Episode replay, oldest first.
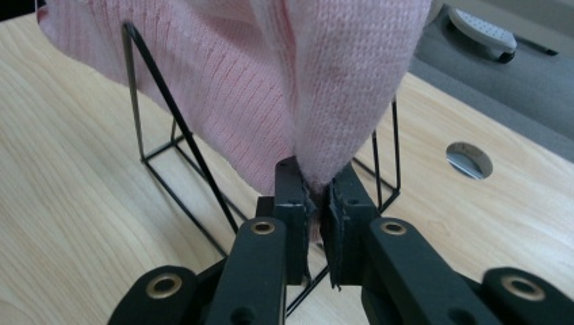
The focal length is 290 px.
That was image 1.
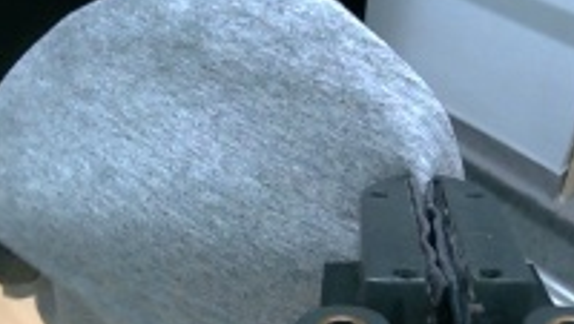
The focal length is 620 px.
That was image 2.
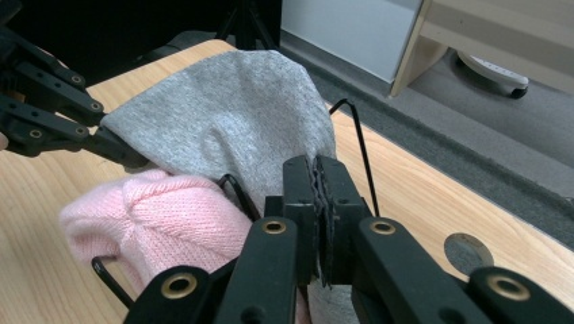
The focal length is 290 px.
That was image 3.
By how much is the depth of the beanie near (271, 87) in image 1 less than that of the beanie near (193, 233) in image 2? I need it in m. 0.042 metres.
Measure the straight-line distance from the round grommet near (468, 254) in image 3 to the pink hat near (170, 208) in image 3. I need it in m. 0.316 metres.
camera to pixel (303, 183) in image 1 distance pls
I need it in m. 0.096 metres.
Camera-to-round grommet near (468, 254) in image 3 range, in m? 0.307 metres.
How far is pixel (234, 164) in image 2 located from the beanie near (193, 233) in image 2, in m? 0.022 metres.
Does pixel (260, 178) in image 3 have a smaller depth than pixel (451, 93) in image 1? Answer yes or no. Yes.
